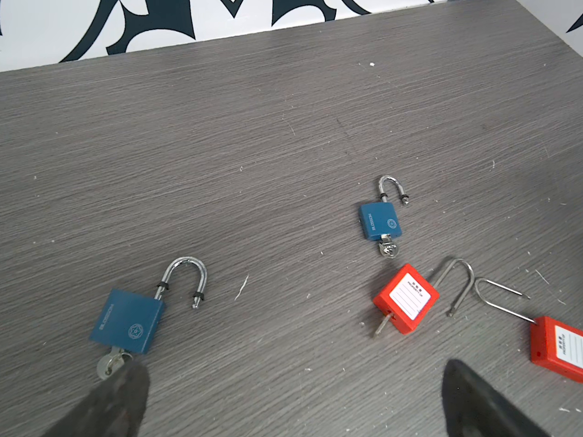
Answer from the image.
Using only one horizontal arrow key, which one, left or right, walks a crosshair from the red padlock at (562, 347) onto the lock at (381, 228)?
Left

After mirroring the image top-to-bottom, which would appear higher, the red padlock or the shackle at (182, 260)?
The red padlock

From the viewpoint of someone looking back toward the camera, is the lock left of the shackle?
Yes

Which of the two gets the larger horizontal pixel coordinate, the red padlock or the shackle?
The red padlock

